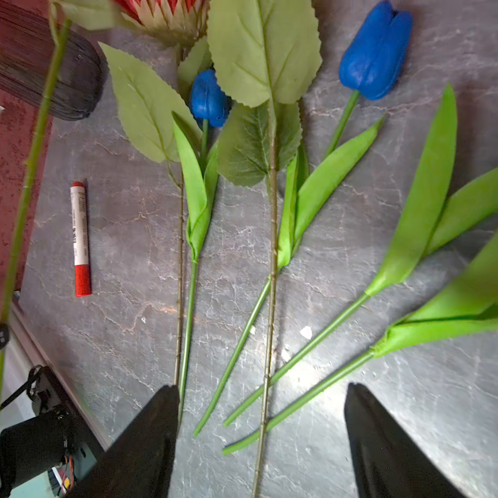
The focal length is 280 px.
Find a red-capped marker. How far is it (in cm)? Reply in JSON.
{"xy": [79, 189], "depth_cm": 37.6}
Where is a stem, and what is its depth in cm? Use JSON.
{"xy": [364, 298], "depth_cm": 17.3}
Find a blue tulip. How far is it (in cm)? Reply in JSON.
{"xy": [209, 99], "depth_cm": 23.5}
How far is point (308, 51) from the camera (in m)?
0.185
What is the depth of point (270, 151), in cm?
20.4
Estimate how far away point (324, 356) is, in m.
0.196
